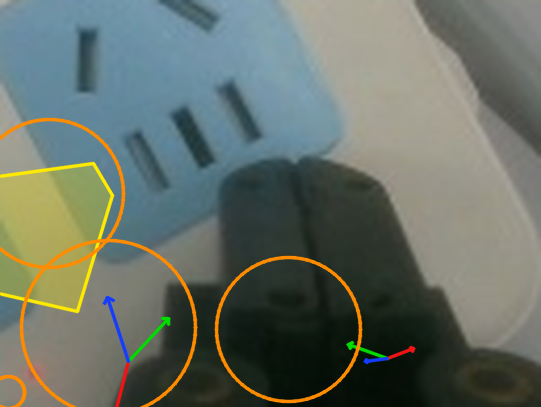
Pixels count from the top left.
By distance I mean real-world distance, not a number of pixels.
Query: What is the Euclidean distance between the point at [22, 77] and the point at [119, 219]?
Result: 0.021 m.
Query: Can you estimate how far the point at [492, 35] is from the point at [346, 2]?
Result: 0.037 m.
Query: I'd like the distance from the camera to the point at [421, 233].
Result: 0.113 m.
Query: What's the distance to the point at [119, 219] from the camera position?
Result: 0.109 m.
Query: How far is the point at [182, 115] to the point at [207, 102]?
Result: 0.003 m.
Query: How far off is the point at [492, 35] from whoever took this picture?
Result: 0.140 m.
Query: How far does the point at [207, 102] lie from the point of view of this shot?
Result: 0.110 m.
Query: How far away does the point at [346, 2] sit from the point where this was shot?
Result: 0.112 m.
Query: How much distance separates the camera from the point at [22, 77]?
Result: 0.108 m.
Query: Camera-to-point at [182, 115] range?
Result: 0.110 m.
